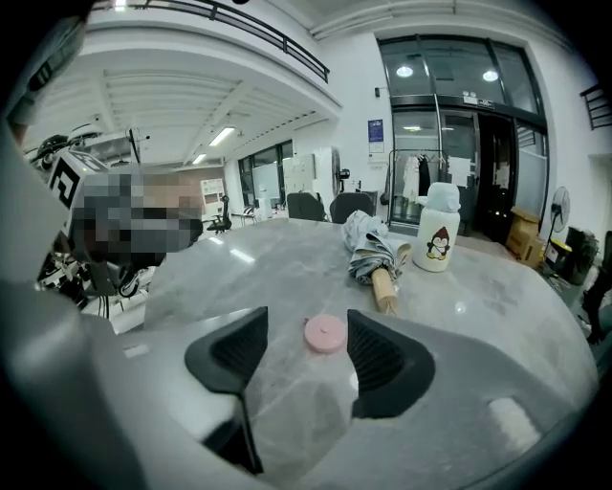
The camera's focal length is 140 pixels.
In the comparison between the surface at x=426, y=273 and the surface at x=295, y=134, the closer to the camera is the surface at x=426, y=273.
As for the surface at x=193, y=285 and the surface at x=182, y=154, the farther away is the surface at x=182, y=154.
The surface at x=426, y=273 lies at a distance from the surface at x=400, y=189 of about 3.06 metres.
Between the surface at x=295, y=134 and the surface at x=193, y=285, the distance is 4.04 metres.
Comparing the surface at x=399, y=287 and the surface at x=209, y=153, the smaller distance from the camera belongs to the surface at x=399, y=287.
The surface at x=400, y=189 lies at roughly 2.56 metres from the camera.
